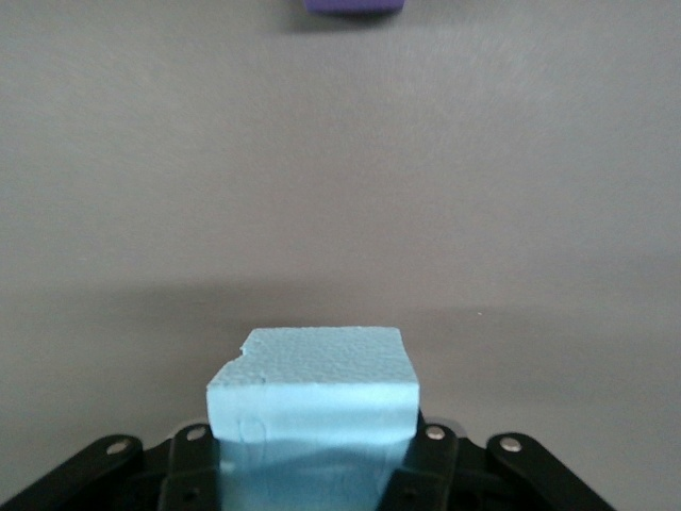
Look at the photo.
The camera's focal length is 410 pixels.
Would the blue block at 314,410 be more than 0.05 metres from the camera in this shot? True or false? True
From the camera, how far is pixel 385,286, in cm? 29.3 centimetres
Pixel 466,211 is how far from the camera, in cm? 28.3 centimetres
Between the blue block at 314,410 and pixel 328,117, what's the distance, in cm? 20.8 centimetres
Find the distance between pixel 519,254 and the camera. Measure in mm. 288 millimetres
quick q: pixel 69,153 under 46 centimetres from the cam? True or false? True
